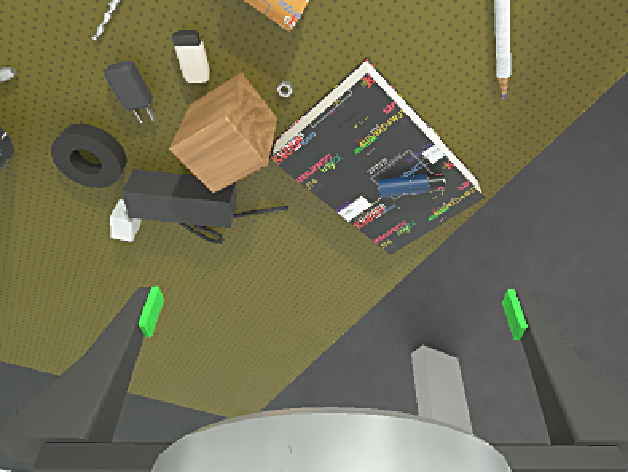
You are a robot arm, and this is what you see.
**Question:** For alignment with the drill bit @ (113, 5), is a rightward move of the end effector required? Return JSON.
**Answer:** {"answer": false}

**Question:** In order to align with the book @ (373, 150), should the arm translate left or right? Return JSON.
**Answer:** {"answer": "right"}

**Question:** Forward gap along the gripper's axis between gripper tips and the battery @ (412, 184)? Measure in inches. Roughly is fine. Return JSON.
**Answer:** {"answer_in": 10}

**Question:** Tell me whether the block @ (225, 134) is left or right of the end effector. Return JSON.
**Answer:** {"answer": "left"}

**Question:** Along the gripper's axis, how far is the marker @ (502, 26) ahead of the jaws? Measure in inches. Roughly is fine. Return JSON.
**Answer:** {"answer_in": 12}

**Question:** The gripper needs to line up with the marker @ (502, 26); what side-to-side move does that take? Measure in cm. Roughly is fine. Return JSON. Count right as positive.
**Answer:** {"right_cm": 14}

